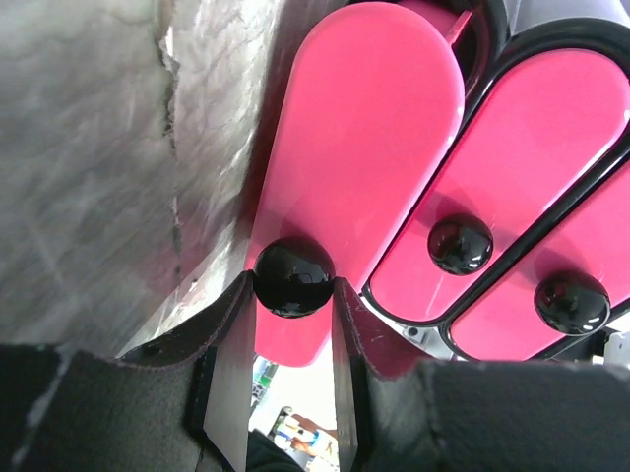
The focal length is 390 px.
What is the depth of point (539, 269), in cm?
19.2
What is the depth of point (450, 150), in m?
0.17
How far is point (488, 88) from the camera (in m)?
0.15
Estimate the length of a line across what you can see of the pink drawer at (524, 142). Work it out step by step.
Physical size ~ 16.7 cm
Endpoints: (372, 297), (608, 59)
Size in the image = sqrt((608 - 372)**2 + (297 - 59)**2) = 335 px
